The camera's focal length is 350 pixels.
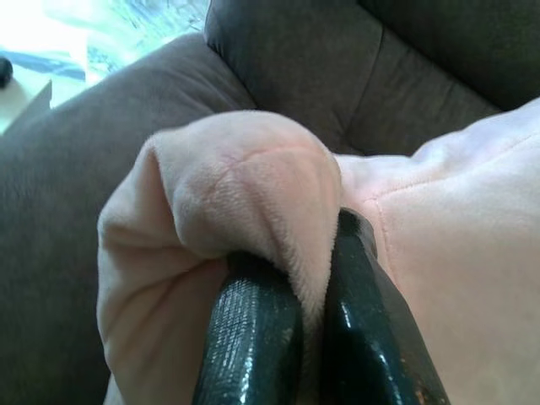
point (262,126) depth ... 2.7 in
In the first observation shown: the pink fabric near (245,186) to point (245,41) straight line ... 22.0 in
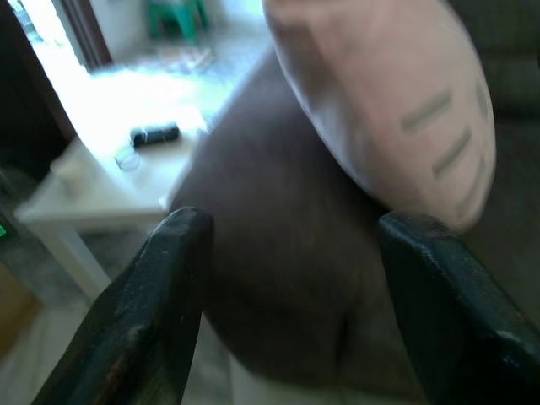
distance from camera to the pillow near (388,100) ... 12.1 in
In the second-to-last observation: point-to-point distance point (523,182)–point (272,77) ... 19.4 in
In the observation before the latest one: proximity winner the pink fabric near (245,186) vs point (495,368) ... the pink fabric near (245,186)
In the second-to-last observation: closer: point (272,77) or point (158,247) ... point (158,247)
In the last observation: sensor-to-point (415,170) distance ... 12.6 in
